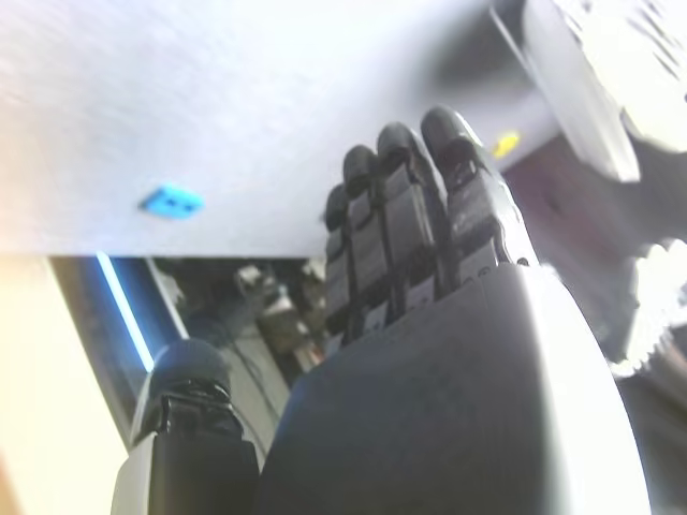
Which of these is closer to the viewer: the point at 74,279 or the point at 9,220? The point at 9,220
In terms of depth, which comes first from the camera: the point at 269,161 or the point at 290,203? The point at 269,161
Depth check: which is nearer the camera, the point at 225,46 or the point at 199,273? The point at 225,46
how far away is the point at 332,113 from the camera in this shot 12.1 inches
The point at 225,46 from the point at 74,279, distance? 18.0 inches
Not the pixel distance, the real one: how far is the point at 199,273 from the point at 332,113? 53.8 inches
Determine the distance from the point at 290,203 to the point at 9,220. 9.6 inches
